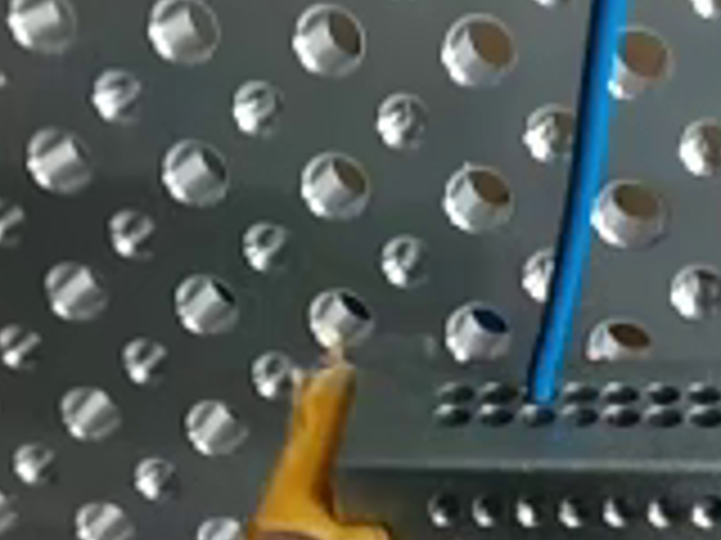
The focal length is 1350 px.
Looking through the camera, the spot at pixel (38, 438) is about 21.9 centimeters away.
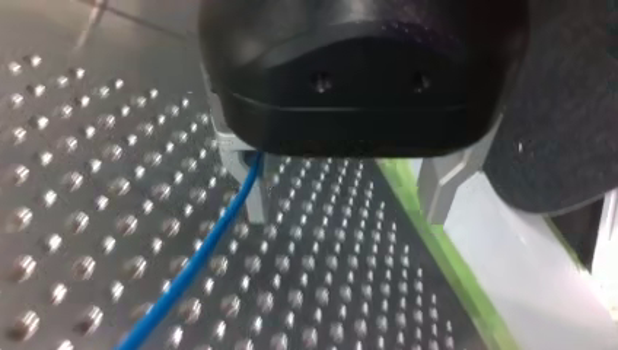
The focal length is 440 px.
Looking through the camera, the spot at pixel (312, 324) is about 22.5 centimeters away.
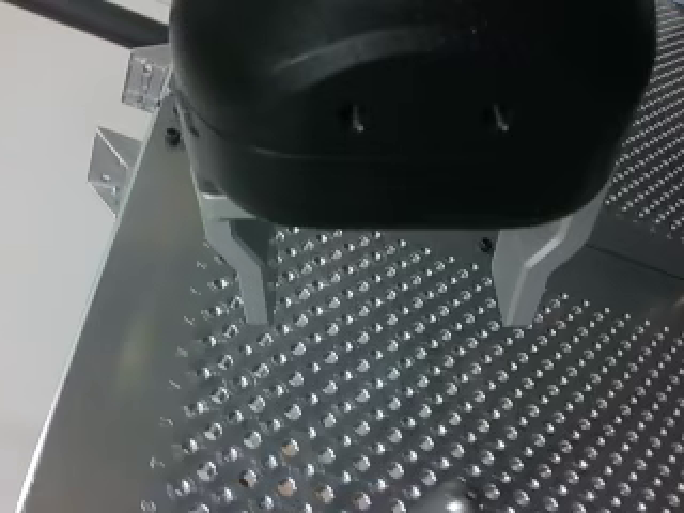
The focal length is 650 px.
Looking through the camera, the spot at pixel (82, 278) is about 34.9 centimeters away.
